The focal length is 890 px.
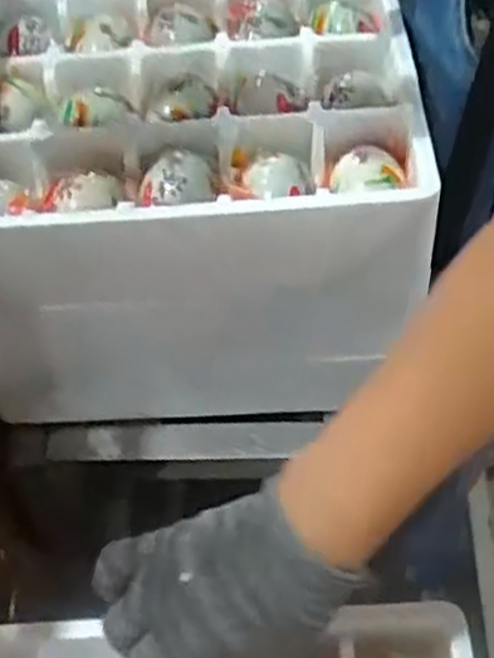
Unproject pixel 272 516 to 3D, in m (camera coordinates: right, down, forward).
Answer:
(0.011, 0.085, 0.399)

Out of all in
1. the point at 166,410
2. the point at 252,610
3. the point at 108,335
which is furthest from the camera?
the point at 166,410

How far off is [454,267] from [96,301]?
23.2cm

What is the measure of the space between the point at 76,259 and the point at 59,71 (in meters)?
0.16

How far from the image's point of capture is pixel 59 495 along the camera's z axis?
25.54 inches

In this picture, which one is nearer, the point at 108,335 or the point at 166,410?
the point at 108,335

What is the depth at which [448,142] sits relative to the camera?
598mm

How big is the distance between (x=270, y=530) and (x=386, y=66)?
0.34 metres

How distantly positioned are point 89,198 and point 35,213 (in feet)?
0.11

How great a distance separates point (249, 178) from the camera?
0.54 m

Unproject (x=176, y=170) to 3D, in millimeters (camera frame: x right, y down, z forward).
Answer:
(-41, -90, 527)

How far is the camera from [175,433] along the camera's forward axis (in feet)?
2.09

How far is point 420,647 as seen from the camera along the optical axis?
46.2cm

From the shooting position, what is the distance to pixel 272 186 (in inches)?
20.64

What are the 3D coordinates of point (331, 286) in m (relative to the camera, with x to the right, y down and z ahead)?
(0.051, -0.025, 0.545)

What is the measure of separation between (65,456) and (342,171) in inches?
11.00

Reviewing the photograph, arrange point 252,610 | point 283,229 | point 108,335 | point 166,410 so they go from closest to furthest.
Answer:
point 252,610 < point 283,229 < point 108,335 < point 166,410

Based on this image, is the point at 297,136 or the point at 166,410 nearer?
the point at 297,136

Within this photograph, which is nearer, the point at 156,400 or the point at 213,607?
the point at 213,607

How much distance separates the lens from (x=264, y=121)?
1.830ft

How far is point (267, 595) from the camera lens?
38.9 centimetres

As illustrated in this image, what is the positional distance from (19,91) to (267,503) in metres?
0.34

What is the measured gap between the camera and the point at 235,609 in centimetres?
38.9
